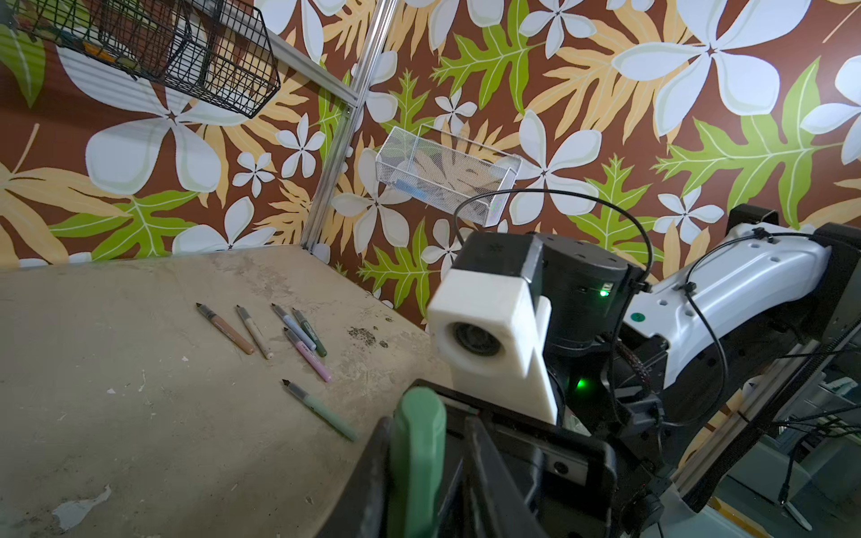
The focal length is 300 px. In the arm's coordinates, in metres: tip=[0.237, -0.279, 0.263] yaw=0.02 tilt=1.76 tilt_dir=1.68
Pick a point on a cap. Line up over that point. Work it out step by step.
Cap: at (417, 447)
Spot straight below the gripper: below the picture
Offset right in the picture: about -0.009 m
Offset up in the picture: about -0.022 m, after correcting for the viewing angle (in raw pixels, the point is above the landing spot)
Picture right, in the arm's axes = (cos(yaw), sin(yaw)) = (cos(0.02), sin(0.02)) = (1.000, 0.020)
Picture up, in the arm's axes = (-sin(yaw), cos(yaw)) = (-0.020, 1.000)
Move = offset right * picture right + offset up * picture up = -0.009 * (1.000, 0.020) + (-0.022) * (-0.020, 1.000) = (-0.009, -0.022) m
Target = tip + move = (0.237, -0.279) + (-0.009, -0.022) = (0.228, -0.301) m
Length of the move = sqrt((-0.009)^2 + (-0.022)^2) = 0.024 m
Lined up already (within 0.02 m)? 0.024 >= 0.02, so no
